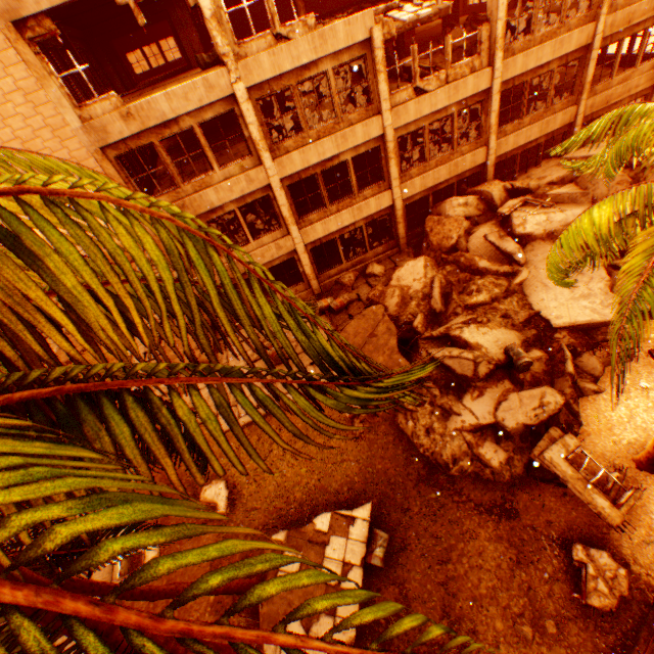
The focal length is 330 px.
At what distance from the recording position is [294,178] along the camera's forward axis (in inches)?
513

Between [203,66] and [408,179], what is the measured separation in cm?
943

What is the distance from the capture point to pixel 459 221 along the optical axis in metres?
14.3

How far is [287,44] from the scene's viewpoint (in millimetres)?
10383

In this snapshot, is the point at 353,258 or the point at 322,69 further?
the point at 353,258

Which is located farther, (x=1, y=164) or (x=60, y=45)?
(x=60, y=45)

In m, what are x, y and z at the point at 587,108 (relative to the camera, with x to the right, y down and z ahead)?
(12.58, -10.56, 15.82)

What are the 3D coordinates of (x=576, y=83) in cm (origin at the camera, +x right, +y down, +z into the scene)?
(1143, -1114, 1495)

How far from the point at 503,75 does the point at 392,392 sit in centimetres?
1654

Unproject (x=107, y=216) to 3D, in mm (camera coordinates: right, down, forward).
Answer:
(-1272, -643, 1897)

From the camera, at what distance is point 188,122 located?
10766mm

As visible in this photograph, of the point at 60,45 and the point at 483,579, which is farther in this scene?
the point at 60,45

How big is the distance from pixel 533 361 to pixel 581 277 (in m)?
4.14

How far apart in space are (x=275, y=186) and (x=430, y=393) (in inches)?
382

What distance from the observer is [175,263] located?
204 centimetres

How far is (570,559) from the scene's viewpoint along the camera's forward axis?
7.78 metres

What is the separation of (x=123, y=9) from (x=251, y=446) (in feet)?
65.3

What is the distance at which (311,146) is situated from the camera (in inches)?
489

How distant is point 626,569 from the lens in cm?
708

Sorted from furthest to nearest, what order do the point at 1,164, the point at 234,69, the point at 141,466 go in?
1. the point at 234,69
2. the point at 1,164
3. the point at 141,466

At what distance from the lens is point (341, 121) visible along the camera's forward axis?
488 inches

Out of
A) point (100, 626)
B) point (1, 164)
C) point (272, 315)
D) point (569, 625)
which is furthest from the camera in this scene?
point (569, 625)

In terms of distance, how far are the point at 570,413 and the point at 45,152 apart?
61479 millimetres
